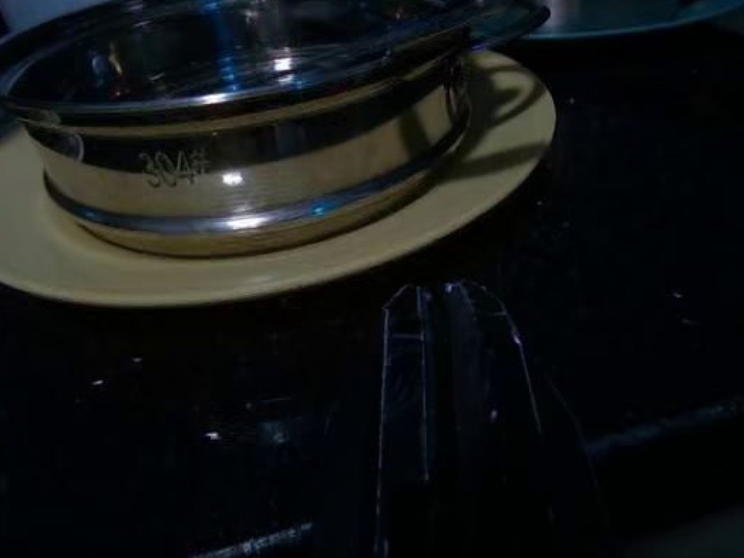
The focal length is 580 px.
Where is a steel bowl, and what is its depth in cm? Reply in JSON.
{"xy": [188, 120], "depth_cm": 15.1}
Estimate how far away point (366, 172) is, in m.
0.176
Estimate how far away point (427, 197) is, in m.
0.188
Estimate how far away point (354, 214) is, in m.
0.177
